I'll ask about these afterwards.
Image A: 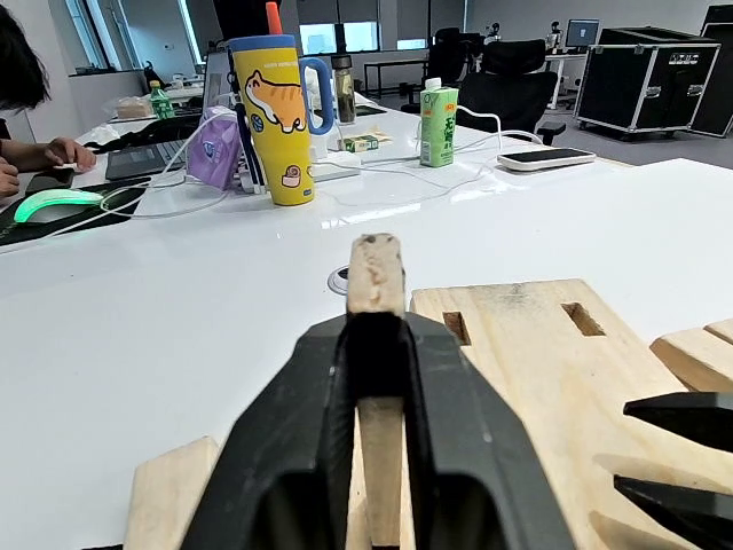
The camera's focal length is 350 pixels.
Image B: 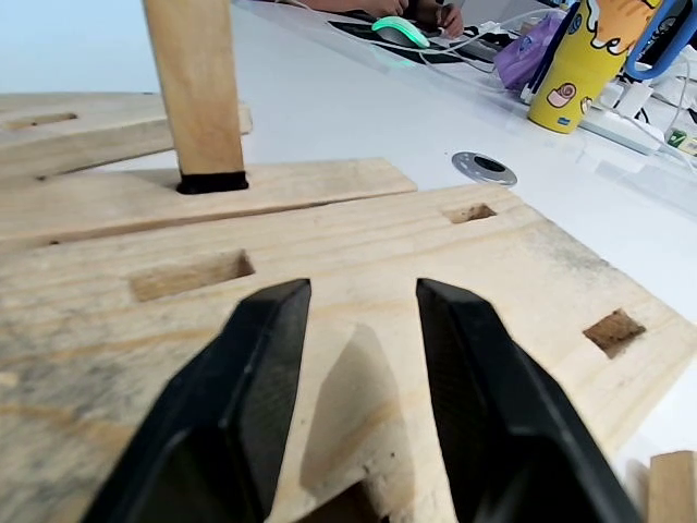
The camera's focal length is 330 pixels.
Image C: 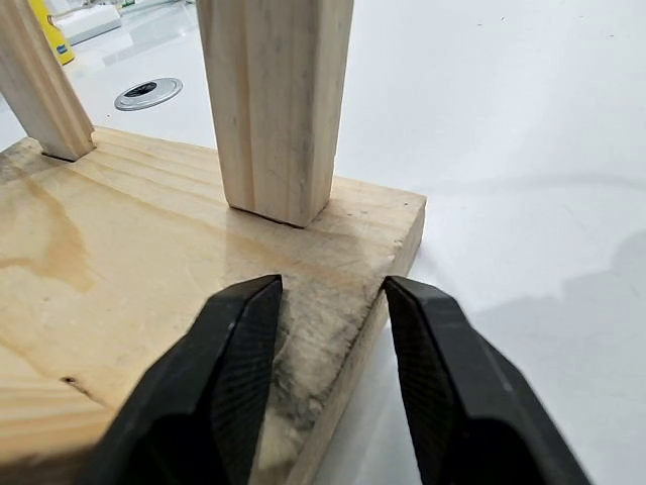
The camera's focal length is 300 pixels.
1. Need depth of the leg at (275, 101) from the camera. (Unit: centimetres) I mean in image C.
From where the picture was taken, the leg at (275, 101) is about 9.5 cm away.
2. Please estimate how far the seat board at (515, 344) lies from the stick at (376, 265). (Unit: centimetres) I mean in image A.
Measured in 3D, the distance from the seat board at (515, 344) to the stick at (376, 265) is 16.6 cm.
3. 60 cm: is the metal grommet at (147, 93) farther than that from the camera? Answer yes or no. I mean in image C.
no
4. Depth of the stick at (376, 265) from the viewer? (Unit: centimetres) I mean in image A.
Along the camera's viewing axis, the stick at (376, 265) is 8.2 cm out.
